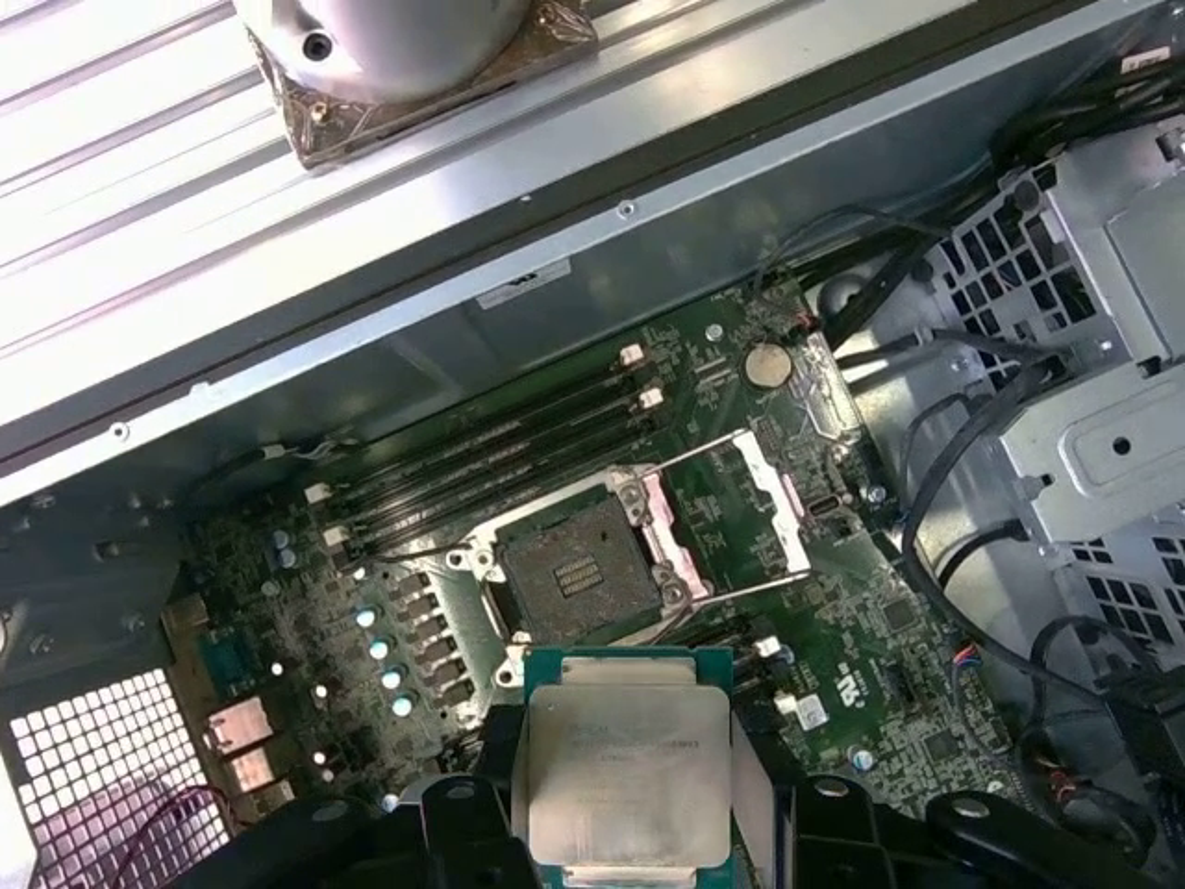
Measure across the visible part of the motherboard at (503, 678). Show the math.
Actual span ~ 29.3 cm
Edge pixels: (235, 779), (892, 533)
Apparent span = sqrt((892 - 235)**2 + (779 - 533)**2) = 702 px
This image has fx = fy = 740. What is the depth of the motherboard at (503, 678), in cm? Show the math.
Distance from the camera = focal length * actual span / apparent span = 740 * 29.3 / 702 = 30.9 cm
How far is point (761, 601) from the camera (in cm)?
32.0
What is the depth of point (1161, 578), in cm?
27.7
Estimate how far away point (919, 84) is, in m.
0.18
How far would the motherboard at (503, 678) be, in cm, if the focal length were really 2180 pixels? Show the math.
Distance from the camera = focal length * actual span / apparent span = 2180 * 29.3 / 702 = 91.0 cm
